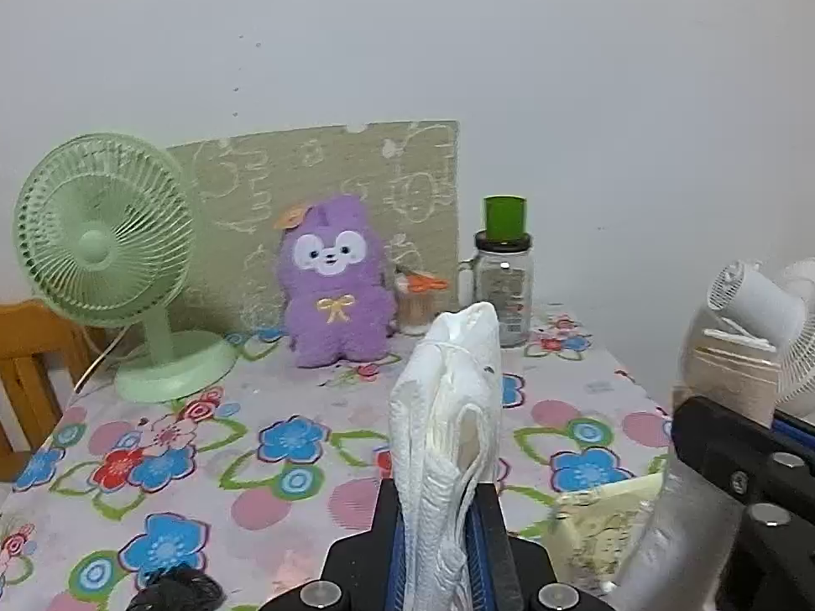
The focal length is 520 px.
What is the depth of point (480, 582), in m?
0.087
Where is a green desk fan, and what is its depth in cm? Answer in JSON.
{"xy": [108, 253], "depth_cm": 43.7}
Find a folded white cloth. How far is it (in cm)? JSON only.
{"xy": [448, 447], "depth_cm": 10.9}
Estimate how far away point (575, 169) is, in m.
0.717
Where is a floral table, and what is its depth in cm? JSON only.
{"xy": [226, 447], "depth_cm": 48.8}
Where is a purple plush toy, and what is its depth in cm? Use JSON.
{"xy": [335, 278], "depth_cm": 61.6}
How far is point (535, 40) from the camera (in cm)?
61.9
